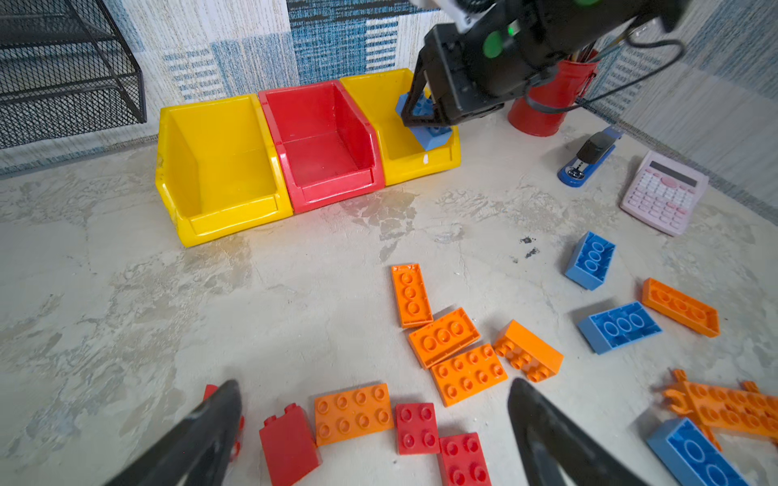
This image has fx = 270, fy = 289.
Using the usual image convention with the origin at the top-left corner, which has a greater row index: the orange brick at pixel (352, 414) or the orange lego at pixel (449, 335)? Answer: the orange brick
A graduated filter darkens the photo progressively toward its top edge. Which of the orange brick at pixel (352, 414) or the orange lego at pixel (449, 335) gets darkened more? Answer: the orange lego
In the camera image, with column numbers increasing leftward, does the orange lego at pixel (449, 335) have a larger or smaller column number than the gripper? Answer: smaller
